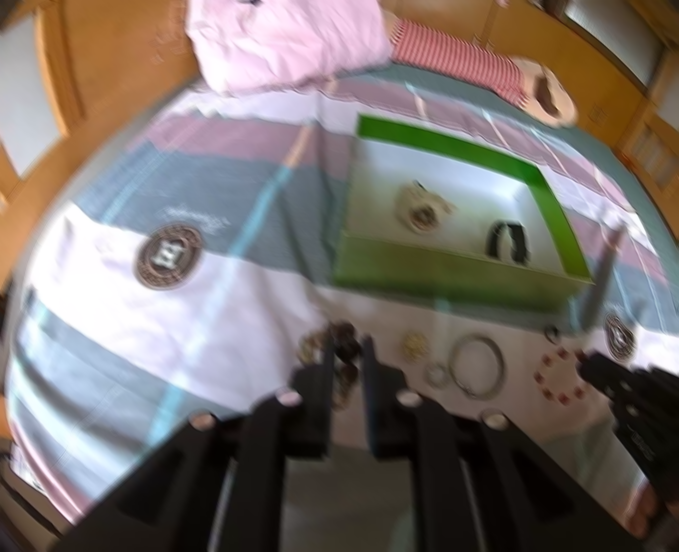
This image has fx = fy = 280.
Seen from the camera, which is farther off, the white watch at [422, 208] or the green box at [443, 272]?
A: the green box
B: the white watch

B: the white watch

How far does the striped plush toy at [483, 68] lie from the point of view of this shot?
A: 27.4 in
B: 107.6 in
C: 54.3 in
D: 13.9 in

A: 27.4 in

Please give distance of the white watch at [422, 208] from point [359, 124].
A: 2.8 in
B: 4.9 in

B: 4.9 in

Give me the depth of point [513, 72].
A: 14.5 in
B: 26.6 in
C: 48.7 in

B: 26.6 in

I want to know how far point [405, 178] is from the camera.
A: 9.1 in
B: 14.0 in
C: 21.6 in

B: 14.0 in

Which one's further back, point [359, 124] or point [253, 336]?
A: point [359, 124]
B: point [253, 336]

A: point [359, 124]

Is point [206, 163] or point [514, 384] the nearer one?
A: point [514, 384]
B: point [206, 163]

A: point [514, 384]

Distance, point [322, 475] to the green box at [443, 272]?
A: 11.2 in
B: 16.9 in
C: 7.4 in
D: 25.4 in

C: 7.4 in

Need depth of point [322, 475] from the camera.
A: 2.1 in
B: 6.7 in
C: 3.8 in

B: 6.7 in

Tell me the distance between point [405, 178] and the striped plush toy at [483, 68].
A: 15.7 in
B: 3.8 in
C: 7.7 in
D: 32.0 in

D: 32.0 in

